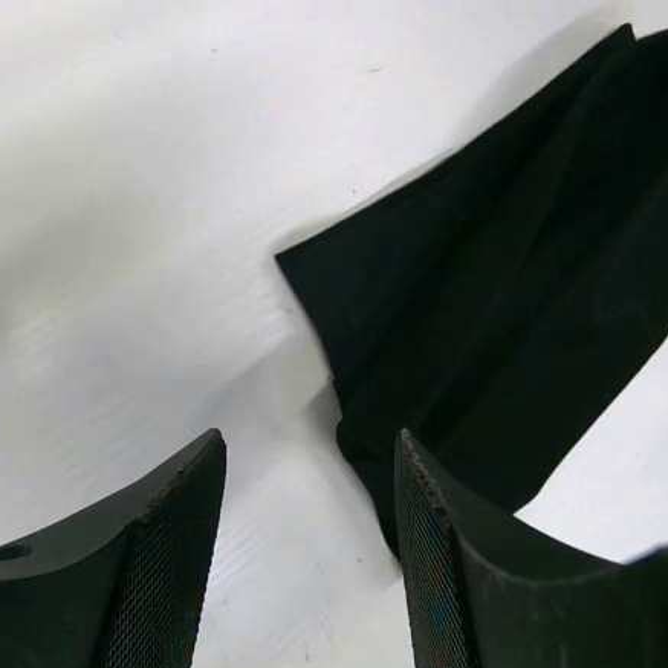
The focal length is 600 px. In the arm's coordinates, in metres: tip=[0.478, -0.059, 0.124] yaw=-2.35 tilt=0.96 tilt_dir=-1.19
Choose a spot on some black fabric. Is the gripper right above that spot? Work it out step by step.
Black fabric: at (485, 306)
Going straight down, the gripper lands at: (185, 406)
Gap right in the image ~ 0.150 m
Gap up in the image ~ 0.046 m
Image right, in the arm's axes = (cos(yaw), sin(yaw)) = (cos(-2.35), sin(-2.35)) = (-0.703, -0.711)
Image up, in the arm's axes = (-sin(yaw), cos(yaw)) = (0.711, -0.703)
Move = gap right * image right + gap up * image up = 0.150 * (-0.703, -0.711) + 0.046 * (0.711, -0.703) = (-0.073, -0.139) m
New position = tip + move = (0.478, -0.059) + (-0.073, -0.139) = (0.405, -0.198) m
Distance to move = sqrt((-0.073)**2 + (-0.139)**2) = 0.157 m
Lined up (within 0.02 m)? 0.157 >= 0.02, so no
